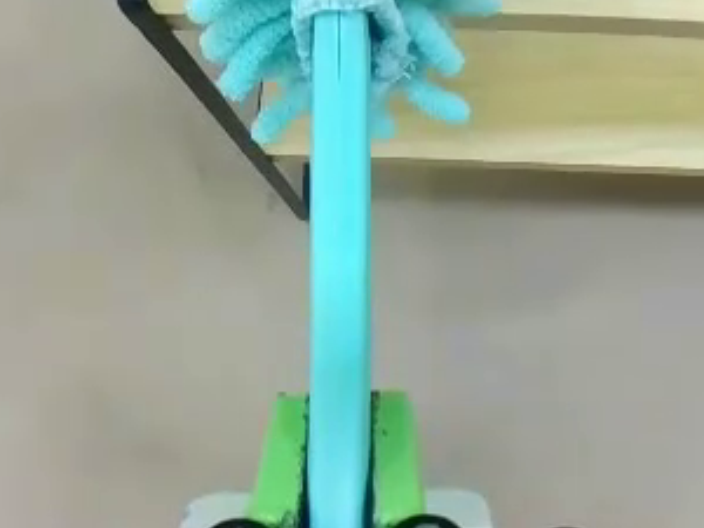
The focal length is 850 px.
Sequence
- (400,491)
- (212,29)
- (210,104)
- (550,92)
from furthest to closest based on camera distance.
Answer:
(550,92)
(210,104)
(212,29)
(400,491)

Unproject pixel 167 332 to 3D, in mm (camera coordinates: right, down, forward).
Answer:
(-136, 52, 620)

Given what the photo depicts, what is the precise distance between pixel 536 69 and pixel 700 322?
9.71 inches

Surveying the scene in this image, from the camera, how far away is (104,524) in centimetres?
60.4

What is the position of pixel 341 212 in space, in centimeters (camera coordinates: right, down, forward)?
(-0.2, -0.8, 12.8)

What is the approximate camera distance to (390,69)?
0.143 metres

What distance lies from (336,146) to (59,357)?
0.552 m

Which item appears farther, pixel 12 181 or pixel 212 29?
pixel 12 181

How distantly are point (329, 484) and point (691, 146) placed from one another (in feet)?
1.246

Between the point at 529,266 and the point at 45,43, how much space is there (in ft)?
1.419

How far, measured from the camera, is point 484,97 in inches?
17.85

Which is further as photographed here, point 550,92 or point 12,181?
point 12,181

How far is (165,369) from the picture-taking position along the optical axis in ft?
2.020

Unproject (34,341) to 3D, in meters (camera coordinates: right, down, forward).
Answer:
(-0.247, 0.063, 0.629)

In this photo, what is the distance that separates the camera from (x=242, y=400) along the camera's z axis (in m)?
0.606

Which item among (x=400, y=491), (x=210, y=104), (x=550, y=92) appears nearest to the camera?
(x=400, y=491)

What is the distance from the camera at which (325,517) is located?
0.397ft

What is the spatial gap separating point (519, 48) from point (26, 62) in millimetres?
427

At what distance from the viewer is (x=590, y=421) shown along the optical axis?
57.8 cm

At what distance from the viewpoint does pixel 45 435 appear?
61.7cm

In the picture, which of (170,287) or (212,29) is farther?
(170,287)

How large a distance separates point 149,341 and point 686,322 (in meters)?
0.395

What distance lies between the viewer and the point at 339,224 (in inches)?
5.04
